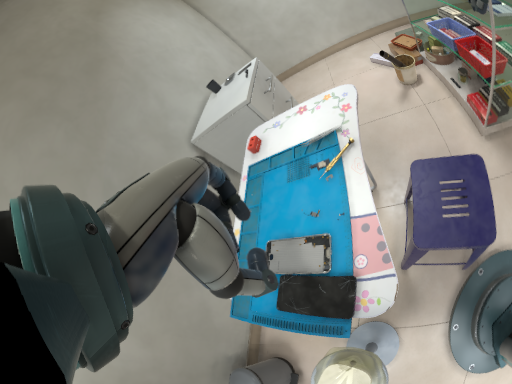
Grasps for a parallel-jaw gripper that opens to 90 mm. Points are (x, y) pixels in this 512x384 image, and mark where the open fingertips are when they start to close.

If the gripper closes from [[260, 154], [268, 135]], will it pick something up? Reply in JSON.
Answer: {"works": false, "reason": "misses"}

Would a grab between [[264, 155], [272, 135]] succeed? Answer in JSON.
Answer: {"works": false, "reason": "misses"}

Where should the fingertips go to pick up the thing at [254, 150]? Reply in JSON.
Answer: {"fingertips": [[254, 155], [262, 136]]}

